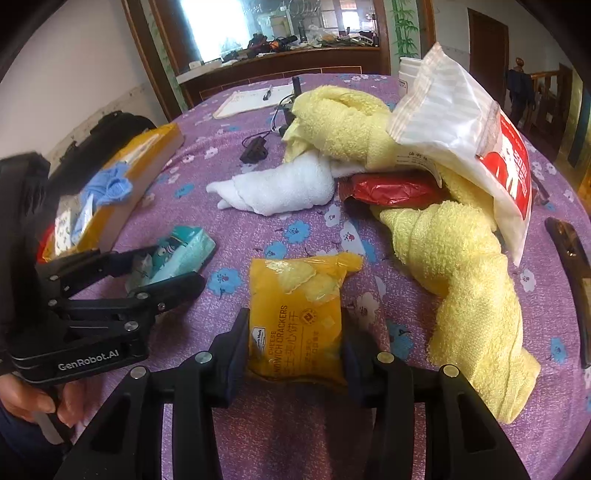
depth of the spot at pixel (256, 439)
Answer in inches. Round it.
4 in

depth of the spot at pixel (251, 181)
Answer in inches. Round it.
7 in

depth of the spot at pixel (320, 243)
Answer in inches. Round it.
6 in

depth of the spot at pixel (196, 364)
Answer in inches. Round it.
3 in

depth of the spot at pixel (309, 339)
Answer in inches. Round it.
4 in

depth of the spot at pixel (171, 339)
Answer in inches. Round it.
5 in

